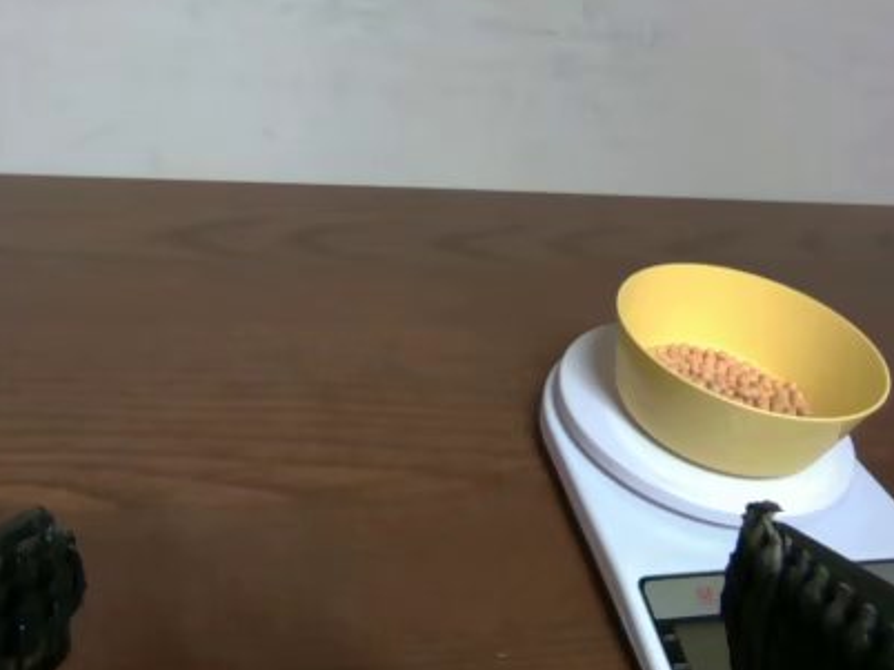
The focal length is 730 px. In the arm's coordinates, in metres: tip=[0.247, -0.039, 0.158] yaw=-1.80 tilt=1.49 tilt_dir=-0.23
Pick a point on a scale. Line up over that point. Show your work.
Scale: at (659, 506)
Spot straight below the gripper: below the image
Offset right in the image ≈ 0.126 m
Offset up in the image ≈ 0.162 m
Image right, in the arm's axes = (cos(yaw), sin(yaw)) = (cos(-1.80), sin(-1.80)) = (-0.227, -0.974)
Image up, in the arm's axes = (-sin(yaw), cos(yaw)) = (0.974, -0.227)
Move = offset right × image right + offset up × image up = 0.126 × (-0.227, -0.974) + 0.162 × (0.974, -0.227) = (0.129, -0.159) m
Goal = tip + move = (0.247, -0.039) + (0.129, -0.159) = (0.376, -0.198) m
Length of the move = √(0.129² + (-0.159)²) = 0.205 m
Lined up already (within 0.02 m)? 0.205 ≥ 0.02, so no
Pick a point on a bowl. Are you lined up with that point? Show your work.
Bowl: at (688, 303)
Spot straight below the gripper: below the image
Offset right in the image ≈ 0.158 m
Offset up in the image ≈ 0.267 m
Image right, in the arm's axes = (cos(yaw), sin(yaw)) = (cos(-1.80), sin(-1.80)) = (-0.227, -0.974)
Image up, in the arm's axes = (-sin(yaw), cos(yaw)) = (0.974, -0.227)
Move = offset right × image right + offset up × image up = 0.158 × (-0.227, -0.974) + 0.267 × (0.974, -0.227) = (0.224, -0.215) m
Goal = tip + move = (0.247, -0.039) + (0.224, -0.215) = (0.471, -0.254) m
Length of the move = √(0.224² + (-0.215)²) = 0.310 m
Lined up (within 0.02 m)? 0.310 ≥ 0.02, so no
